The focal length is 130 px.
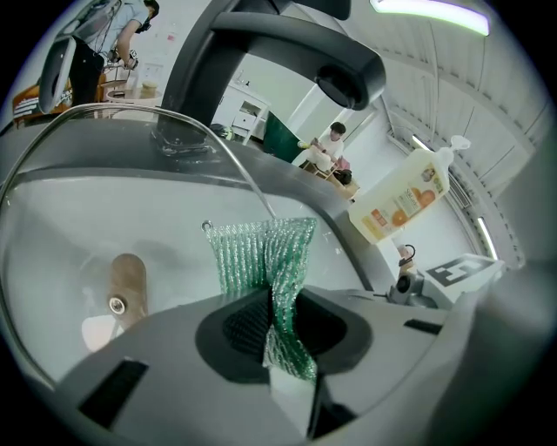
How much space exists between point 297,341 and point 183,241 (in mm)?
140

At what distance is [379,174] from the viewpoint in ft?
11.331

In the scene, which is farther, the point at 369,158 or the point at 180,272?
the point at 369,158

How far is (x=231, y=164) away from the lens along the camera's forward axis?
0.136 metres

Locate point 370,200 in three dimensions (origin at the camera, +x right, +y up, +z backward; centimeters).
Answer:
(18.1, 4.1, -22.5)

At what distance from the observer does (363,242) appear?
0.237 metres

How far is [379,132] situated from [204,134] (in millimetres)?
4803

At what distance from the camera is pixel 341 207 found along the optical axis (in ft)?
0.920

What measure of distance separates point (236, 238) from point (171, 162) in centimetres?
8.8

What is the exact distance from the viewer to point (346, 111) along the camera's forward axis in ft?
7.579

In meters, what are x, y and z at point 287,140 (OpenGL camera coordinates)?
(0.149, 1.301, -1.908)

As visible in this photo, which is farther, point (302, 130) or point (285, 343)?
point (302, 130)

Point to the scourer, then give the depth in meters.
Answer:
[259,254], 0.101 meters

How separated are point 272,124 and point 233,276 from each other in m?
2.326

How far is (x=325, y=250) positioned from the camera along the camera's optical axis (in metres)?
0.188

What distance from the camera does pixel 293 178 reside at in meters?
0.232

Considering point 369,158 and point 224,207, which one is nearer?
point 224,207

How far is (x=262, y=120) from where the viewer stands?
1.933 metres
